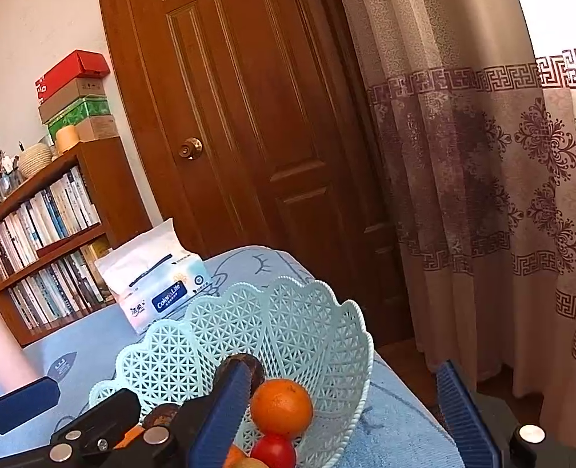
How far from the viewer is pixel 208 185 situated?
1177 millimetres

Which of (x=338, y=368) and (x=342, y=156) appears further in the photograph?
(x=342, y=156)

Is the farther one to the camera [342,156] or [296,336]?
[342,156]

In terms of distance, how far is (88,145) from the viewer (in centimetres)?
93.8

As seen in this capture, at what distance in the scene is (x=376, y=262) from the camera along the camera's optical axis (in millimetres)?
1217

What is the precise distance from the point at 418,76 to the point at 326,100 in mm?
484

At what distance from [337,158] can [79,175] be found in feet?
2.85

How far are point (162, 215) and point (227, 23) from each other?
700 millimetres

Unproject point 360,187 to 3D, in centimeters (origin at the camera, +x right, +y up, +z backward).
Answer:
(23.8, 15.6, -114.5)

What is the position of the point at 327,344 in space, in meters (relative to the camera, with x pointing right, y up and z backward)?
(0.026, -0.076, -0.233)

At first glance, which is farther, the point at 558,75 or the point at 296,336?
the point at 558,75

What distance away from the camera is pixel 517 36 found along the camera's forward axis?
1.565 ft

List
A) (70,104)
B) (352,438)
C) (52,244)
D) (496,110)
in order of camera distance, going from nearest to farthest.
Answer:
1. (352,438)
2. (496,110)
3. (70,104)
4. (52,244)

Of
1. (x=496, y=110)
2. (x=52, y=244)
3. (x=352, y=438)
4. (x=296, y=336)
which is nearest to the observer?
(x=352, y=438)

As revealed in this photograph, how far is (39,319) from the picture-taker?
4.009 feet

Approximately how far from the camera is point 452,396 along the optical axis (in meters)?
0.09

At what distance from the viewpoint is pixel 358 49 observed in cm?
81.7

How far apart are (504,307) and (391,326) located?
590 mm

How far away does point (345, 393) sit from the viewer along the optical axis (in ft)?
0.62

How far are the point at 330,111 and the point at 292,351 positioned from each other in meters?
0.96

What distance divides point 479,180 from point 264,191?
2.287 feet

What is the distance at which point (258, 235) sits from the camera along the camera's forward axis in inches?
47.94

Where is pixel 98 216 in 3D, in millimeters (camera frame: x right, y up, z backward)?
(-640, 73, -1057)
